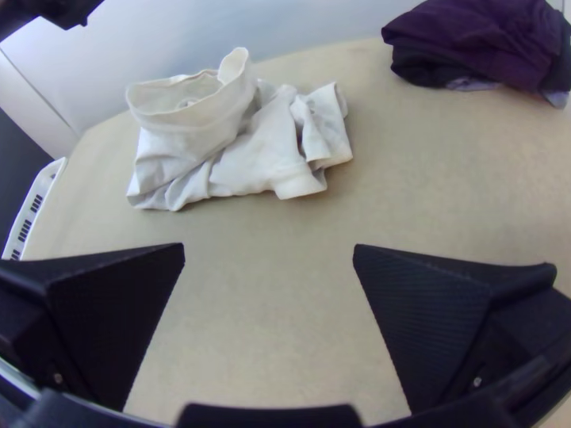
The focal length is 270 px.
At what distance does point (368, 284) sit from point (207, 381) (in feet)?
0.731

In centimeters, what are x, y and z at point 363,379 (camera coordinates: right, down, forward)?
(6.6, 14.0, 19.1)

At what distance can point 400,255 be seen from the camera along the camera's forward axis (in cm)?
7.8

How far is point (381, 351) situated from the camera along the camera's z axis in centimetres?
19.8

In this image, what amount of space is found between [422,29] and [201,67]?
1.923 feet

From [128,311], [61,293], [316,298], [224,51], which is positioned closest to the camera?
[61,293]

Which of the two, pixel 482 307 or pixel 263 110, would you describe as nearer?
pixel 482 307

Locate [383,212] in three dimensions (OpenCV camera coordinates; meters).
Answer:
(0.096, 0.000, 0.256)

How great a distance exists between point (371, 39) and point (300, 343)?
0.486 m

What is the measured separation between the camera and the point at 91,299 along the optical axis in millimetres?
51

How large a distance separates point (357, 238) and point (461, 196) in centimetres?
11.6

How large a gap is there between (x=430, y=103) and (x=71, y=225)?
703mm

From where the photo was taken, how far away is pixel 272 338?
0.235m

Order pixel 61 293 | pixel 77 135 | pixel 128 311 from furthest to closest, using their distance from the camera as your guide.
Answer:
pixel 77 135 > pixel 128 311 > pixel 61 293

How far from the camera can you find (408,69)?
30.2 cm

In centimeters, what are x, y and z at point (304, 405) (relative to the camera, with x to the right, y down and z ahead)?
(1.8, 16.8, 19.4)

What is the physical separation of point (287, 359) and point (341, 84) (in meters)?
0.363

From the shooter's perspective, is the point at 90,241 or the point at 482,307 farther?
the point at 90,241

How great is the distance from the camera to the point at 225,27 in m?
0.527

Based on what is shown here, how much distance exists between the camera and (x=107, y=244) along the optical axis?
1.264ft

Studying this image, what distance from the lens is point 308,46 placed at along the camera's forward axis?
1.823 feet

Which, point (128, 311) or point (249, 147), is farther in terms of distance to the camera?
point (249, 147)

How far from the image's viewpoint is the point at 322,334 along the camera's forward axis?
0.222 m
